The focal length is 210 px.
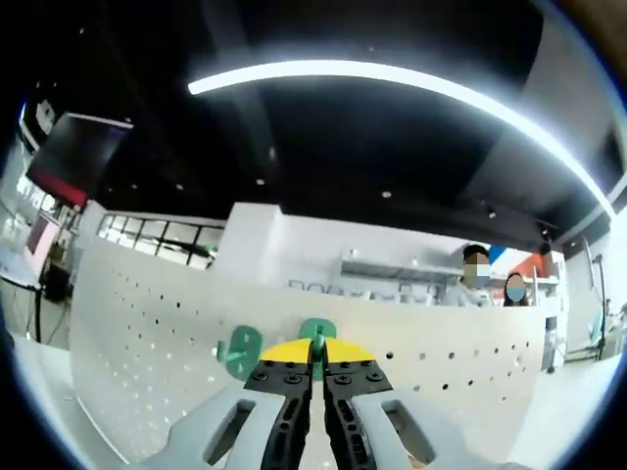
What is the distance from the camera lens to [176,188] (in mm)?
2834

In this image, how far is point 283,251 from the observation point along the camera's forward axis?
2.893 metres

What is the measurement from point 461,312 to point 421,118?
1769 millimetres

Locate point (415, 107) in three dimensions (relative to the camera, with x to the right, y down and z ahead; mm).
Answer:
(776, -1063, 1240)

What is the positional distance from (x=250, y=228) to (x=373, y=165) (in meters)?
1.870

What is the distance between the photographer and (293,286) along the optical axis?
2660 mm

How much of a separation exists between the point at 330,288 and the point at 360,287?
373mm

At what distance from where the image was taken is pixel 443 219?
2428mm

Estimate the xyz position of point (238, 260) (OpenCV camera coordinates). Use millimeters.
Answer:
(-1057, 251, 2654)

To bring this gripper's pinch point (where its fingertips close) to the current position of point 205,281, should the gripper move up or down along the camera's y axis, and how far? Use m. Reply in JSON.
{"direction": "up", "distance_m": 0.022}

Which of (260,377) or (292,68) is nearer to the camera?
(260,377)

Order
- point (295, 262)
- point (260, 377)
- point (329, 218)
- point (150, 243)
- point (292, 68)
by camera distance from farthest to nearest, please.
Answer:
point (150, 243)
point (329, 218)
point (295, 262)
point (292, 68)
point (260, 377)

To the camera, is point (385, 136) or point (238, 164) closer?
point (385, 136)

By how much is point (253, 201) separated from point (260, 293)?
3.026 m

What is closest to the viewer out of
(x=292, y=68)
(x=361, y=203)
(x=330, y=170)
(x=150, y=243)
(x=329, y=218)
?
(x=292, y=68)

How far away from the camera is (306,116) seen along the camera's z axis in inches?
61.07

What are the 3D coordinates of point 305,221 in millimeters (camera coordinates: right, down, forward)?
(-175, -305, 3064)

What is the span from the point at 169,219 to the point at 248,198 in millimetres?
2528

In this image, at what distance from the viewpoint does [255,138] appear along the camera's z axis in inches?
73.33

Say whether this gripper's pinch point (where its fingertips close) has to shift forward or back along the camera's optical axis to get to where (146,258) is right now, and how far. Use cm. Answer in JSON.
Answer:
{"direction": "forward", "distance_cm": 4.7}

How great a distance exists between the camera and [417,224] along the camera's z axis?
8.741 ft

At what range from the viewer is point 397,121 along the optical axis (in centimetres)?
142.4

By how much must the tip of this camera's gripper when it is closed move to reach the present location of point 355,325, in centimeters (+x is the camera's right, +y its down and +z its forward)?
(1.5, 0.3, 0.8)

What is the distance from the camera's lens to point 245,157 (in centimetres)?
212.7

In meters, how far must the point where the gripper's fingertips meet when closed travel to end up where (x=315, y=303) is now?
0.024

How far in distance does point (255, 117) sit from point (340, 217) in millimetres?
1793

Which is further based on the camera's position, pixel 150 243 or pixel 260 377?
pixel 150 243
